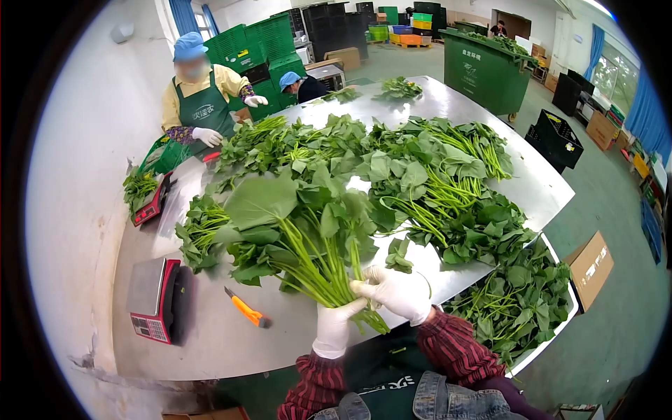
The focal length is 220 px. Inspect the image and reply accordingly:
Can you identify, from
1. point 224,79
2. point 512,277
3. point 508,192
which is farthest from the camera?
point 224,79

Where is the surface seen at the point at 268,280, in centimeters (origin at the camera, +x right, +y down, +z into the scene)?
(-24.5, 16.9, 55.9)

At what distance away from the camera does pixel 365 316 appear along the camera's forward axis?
36.2 cm

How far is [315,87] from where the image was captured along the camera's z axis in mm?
1814

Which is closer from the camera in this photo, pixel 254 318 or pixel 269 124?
pixel 254 318

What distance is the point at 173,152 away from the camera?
4.045 feet

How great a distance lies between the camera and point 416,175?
2.014 ft

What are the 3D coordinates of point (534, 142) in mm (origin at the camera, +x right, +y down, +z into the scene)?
(2066, -907, 1699)

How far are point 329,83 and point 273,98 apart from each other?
101.5 cm

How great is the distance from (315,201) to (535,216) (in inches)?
29.73

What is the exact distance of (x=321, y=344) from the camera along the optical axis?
31.5cm

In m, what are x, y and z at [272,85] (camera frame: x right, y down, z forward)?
(-0.975, -1.589, 2.022)

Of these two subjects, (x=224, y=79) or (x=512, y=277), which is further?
(x=224, y=79)

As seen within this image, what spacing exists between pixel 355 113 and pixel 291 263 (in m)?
1.114

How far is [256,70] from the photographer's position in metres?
1.799

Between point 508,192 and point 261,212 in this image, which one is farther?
point 508,192

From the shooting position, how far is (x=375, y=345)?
0.521 m

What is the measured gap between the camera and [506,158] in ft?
2.315

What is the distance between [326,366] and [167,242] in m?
0.870

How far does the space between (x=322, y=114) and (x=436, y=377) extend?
1.213 metres

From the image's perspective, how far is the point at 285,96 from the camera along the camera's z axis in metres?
2.176

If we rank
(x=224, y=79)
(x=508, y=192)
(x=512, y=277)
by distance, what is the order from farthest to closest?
(x=224, y=79), (x=508, y=192), (x=512, y=277)

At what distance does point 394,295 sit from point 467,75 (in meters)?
2.856
